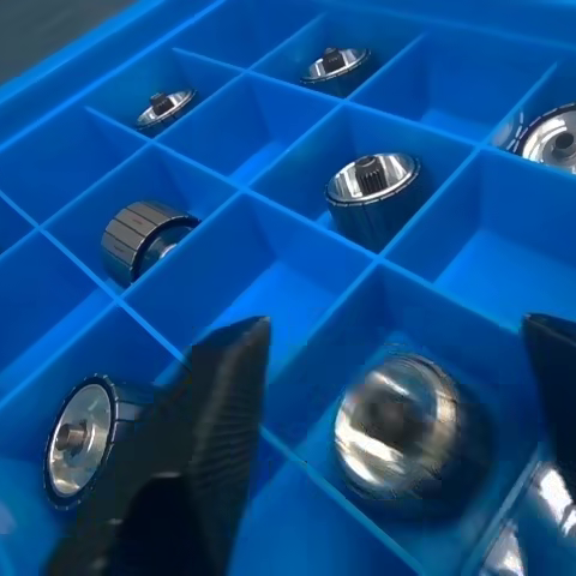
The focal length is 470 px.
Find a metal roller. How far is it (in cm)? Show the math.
Pixel: (144, 233)
Opposite edges: (107, 269), (168, 208)
Size in the image = √((168 - 107)² + (269 - 208)²) = 86 px
Actual size ≈ 3.1 cm
Depth = focal length · actual size / size in the image = 470 · 3.1 / 86 = 16.9 cm
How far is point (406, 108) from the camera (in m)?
0.19
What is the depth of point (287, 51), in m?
0.21
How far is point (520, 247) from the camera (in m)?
0.15
